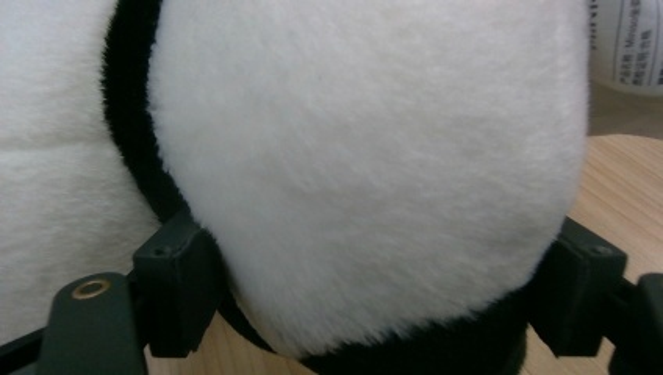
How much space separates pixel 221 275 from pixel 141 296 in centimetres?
1.9

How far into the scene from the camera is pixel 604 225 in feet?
0.694

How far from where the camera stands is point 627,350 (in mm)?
63

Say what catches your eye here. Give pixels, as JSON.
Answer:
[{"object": "plush", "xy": [368, 157]}, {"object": "white label", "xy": [624, 47]}]

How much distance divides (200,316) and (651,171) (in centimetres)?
30.4

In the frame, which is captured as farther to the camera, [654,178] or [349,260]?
[654,178]

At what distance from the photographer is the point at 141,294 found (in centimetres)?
6.7

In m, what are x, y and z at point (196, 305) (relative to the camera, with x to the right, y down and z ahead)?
(-0.029, 0.025, 0.072)

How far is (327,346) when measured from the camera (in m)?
0.074

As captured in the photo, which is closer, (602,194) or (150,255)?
(150,255)

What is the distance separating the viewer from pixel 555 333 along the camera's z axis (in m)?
0.070

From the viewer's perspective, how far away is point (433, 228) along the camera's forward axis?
61 mm

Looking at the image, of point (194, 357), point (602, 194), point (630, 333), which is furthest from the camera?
point (602, 194)

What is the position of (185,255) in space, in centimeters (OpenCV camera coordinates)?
(-2.9, 1.4, 6.7)

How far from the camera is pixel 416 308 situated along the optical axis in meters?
0.067

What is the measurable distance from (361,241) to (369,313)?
0.016m

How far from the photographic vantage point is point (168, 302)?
67 mm
